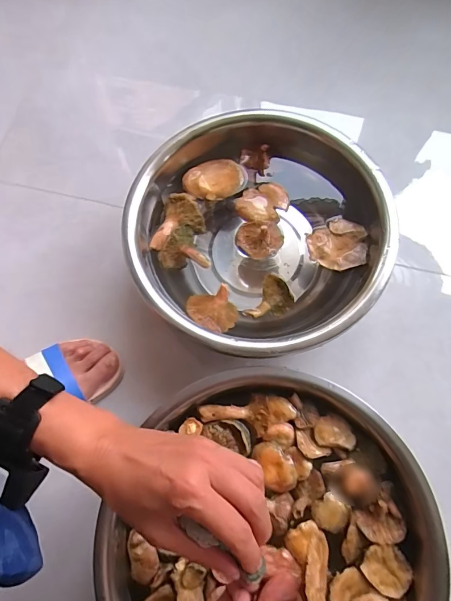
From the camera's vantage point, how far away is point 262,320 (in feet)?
1.639

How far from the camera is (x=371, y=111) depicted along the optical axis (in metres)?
1.120

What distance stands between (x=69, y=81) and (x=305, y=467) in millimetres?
734

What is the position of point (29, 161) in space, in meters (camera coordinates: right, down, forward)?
(-0.338, -0.241, 0.642)

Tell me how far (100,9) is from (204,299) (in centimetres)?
62.5

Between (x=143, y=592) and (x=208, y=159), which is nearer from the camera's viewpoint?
(x=143, y=592)

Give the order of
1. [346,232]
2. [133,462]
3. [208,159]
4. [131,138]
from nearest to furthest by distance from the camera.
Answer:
[133,462], [346,232], [208,159], [131,138]

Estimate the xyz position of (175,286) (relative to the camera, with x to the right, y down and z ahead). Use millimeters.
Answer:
(-73, -20, 538)

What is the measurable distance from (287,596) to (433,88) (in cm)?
128.1

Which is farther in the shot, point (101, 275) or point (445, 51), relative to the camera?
point (445, 51)

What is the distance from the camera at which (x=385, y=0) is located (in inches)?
31.72

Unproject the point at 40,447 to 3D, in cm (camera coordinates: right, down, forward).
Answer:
(-13.7, 10.9, 27.5)

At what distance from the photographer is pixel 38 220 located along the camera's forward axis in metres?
0.603

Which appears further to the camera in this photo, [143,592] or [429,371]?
[429,371]

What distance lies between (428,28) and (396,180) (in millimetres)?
522

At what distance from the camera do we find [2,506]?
0.288 m

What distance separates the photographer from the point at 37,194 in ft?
2.048

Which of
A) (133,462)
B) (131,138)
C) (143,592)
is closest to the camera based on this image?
(133,462)

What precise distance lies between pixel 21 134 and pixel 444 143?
126.5cm

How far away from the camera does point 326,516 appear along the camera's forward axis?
39.4 centimetres

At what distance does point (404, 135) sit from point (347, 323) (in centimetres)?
108.0

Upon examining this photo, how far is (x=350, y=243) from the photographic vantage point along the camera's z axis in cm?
48.5

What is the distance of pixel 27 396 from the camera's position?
0.278 m
